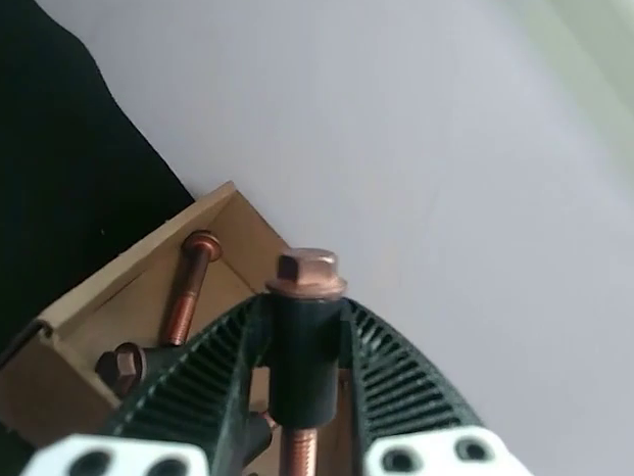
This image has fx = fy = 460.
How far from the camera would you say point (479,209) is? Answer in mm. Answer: 264mm
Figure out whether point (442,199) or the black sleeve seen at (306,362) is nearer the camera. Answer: the black sleeve seen at (306,362)
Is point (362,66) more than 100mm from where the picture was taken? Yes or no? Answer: yes
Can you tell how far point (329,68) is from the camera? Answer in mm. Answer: 256mm
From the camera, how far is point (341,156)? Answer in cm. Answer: 27.0cm
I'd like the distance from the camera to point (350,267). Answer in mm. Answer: 288mm
